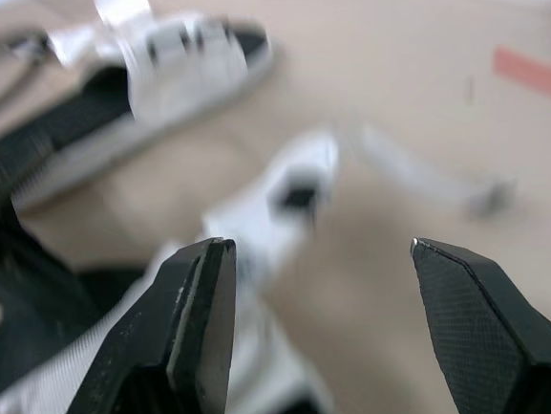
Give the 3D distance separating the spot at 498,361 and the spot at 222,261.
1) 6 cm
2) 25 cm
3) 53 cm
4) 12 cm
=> 1)
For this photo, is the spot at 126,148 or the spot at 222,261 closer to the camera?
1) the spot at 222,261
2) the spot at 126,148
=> 1)
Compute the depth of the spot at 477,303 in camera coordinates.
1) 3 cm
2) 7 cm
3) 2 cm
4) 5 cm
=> 2)
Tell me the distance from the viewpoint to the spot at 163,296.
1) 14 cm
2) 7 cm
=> 2)
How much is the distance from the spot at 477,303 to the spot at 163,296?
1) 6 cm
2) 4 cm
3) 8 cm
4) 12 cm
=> 1)
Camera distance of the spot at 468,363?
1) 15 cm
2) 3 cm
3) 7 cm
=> 3)
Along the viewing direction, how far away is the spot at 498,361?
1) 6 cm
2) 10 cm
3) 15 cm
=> 1)
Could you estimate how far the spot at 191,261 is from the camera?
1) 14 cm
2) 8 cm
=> 2)
